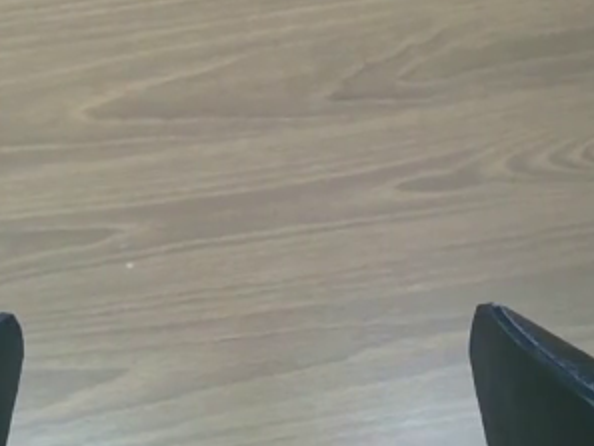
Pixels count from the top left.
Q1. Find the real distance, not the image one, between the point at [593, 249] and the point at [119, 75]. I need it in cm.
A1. 26.5

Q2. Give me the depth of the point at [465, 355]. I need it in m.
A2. 0.372

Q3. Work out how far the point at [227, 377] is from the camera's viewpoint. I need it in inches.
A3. 14.6

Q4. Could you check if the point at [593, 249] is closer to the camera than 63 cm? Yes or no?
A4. yes

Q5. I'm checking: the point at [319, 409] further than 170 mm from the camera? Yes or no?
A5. yes

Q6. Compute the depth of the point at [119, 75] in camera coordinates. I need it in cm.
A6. 43.6

